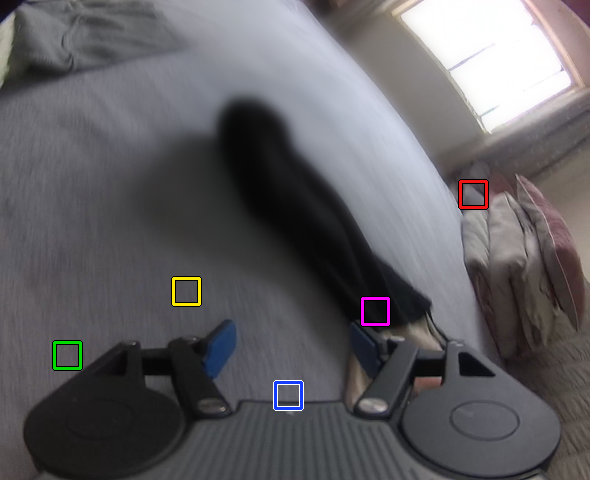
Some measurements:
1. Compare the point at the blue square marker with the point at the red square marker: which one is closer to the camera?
the point at the blue square marker
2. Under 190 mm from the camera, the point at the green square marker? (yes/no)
yes
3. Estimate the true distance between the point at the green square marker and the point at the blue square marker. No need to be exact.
144 mm
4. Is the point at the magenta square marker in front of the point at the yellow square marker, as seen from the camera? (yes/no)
no
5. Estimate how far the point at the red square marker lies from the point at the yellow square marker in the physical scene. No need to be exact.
2022 mm
